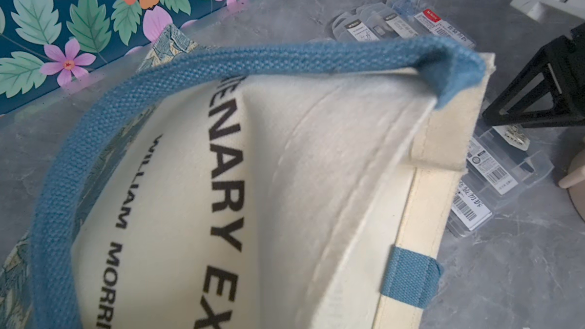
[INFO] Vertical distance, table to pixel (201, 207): 209mm
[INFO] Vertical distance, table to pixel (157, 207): 202mm
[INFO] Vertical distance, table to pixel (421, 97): 250mm
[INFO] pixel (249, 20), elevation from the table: 0mm
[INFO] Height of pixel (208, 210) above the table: 210mm
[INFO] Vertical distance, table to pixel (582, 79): 111mm
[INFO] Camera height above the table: 318mm
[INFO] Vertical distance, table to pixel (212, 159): 214mm
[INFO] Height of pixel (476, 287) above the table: 0mm
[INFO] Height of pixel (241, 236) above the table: 215mm
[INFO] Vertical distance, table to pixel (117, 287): 192mm
